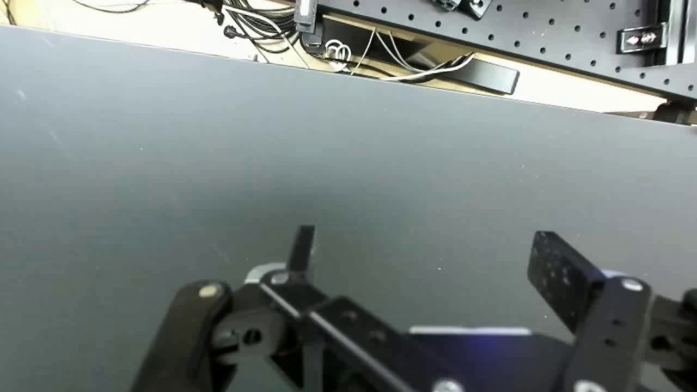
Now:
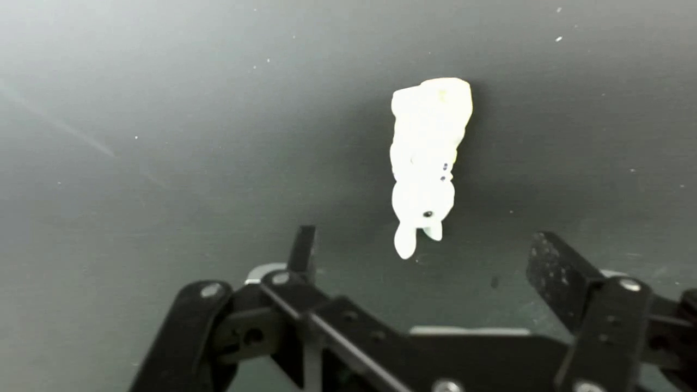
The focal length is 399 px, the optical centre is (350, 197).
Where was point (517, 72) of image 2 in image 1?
[426, 275]
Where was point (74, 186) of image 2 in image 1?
[200, 272]
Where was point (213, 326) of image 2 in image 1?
on the gripper
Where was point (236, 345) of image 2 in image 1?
on the gripper
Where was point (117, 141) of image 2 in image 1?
[238, 257]
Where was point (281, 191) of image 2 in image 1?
hidden
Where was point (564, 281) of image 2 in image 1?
on the gripper
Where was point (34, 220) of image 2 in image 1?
[162, 284]
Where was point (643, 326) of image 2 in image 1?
on the gripper
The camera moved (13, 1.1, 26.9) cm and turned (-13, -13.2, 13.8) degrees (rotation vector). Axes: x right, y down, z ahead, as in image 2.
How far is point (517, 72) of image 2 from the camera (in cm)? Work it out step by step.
In image 1: (426, 275)
Lens distortion: small
With the camera's turn undone = (426, 275) rotated by (13, 13.2, -13.8) degrees = (532, 153)
Parallax in y = 153 − 72 = 81 px
Pixels from centre = 153 − 197 = -44 px
Depth = (focal length × move down − pixels from centre × move ahead) / parallax = (399 × 1.1 − (-44) × 26.9) / 81 = (438.9 − (-1183.6)) / 81 = 1622.5 / 81 = 20.0 cm
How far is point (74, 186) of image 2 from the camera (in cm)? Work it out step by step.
In image 1: (200, 272)
Lens distortion: small
With the camera's turn undone = (200, 272) rotated by (13, 13.2, -13.8) degrees = (310, 200)
Parallax in x = 310 − 74 = 236 px
Pixels from centre = 310 − 350 = -40 px
Depth = (focal length × move right − pixels from centre × move ahead) / parallax = (399 × 13 − (-40) × 26.9) / 236 = (5187 − (-1076)) / 236 = 6263 / 236 = 26.5 cm
